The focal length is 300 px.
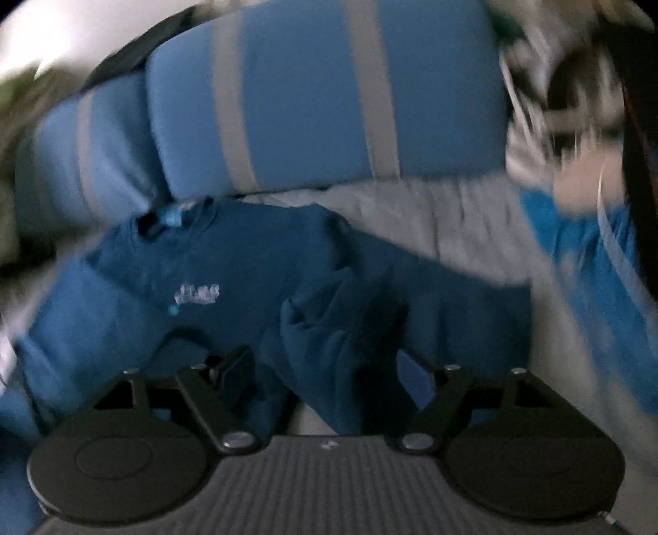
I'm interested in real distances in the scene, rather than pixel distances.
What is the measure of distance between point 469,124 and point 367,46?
17.3 cm

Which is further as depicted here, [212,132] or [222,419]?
[212,132]

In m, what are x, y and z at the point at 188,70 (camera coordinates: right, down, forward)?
(-0.228, -0.340, 0.382)

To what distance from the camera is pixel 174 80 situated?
396mm

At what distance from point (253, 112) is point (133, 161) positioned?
0.270 metres

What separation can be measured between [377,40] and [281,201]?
0.271m

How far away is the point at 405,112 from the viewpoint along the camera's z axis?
1.173 ft

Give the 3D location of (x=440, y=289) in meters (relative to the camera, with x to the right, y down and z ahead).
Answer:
(0.096, 0.010, 0.245)

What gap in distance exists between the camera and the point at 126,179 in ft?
1.595

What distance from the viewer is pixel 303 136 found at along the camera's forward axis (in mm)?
403

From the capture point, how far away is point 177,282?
34.7cm

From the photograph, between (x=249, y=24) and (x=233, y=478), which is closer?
(x=233, y=478)

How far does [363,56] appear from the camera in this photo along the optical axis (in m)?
0.329

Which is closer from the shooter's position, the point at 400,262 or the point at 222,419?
the point at 222,419

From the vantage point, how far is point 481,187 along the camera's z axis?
364 mm

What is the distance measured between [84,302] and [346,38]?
1.699 ft

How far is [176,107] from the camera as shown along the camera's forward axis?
41.7 centimetres

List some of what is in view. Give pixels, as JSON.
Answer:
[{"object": "sleeve", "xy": [329, 329]}]
